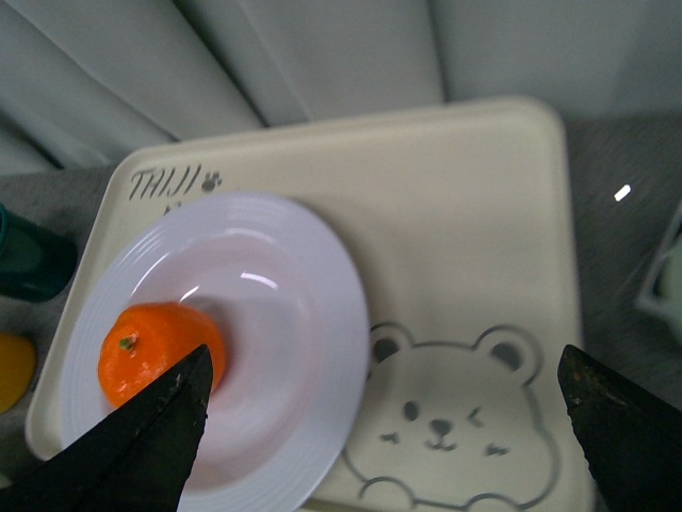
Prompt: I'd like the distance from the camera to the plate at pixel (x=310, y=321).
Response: 283 mm

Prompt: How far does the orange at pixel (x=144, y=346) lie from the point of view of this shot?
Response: 246 mm

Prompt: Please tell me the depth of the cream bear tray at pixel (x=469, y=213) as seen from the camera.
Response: 276 mm

